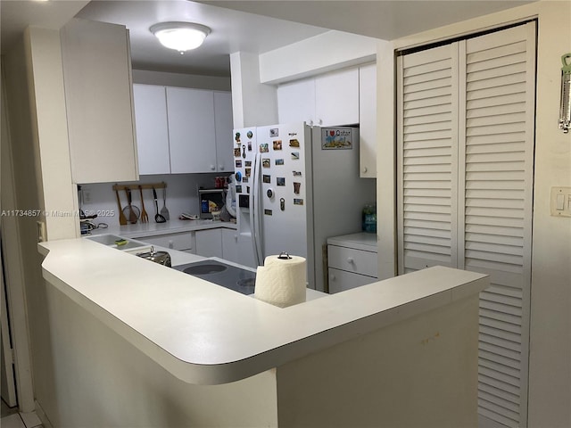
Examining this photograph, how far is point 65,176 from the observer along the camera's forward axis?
212 cm

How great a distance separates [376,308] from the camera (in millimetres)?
1058

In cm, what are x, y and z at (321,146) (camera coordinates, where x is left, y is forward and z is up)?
(-26, 337, 49)

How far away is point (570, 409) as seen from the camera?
1.84 metres

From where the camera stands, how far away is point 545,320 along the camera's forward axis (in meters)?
1.89

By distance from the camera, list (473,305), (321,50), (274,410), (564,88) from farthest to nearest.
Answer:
(321,50) → (564,88) → (473,305) → (274,410)

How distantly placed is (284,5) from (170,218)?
324cm

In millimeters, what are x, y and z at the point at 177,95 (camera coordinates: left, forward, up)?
(979, 4250, 1077)

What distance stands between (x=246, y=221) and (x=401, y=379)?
296 cm

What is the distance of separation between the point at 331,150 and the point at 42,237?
201 cm

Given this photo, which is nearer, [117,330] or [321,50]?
[117,330]

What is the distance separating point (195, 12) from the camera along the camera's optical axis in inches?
111

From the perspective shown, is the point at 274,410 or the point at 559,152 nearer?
the point at 274,410

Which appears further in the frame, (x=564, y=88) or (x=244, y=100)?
(x=244, y=100)

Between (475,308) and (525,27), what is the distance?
1.23 m

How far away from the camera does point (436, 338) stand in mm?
1217

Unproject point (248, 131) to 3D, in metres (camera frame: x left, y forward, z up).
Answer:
(0.30, 3.75, 0.66)

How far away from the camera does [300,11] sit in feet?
6.03

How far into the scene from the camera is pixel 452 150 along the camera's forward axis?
2186 millimetres

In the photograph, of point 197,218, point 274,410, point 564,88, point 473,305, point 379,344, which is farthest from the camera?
point 197,218

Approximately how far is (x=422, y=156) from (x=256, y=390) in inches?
66.8

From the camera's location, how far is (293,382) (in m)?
0.90

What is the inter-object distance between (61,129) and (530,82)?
6.58ft
